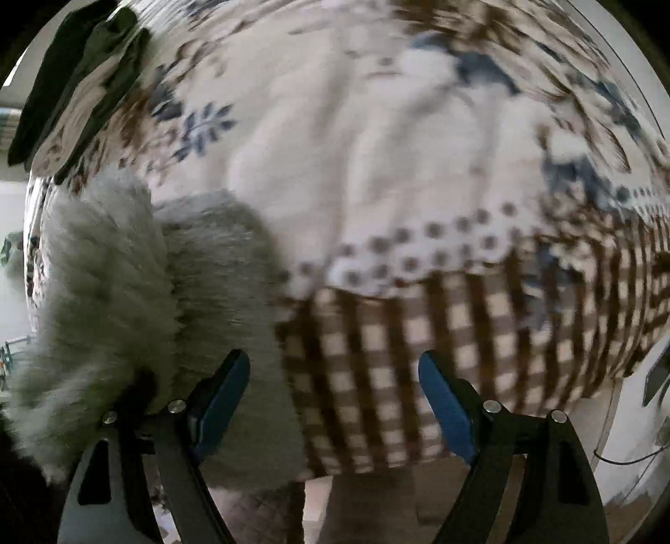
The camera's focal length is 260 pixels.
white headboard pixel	not in the image
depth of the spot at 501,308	11.6 cm
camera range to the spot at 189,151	15.8 cm
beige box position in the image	no beige box visible
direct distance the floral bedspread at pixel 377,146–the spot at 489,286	9.7 cm
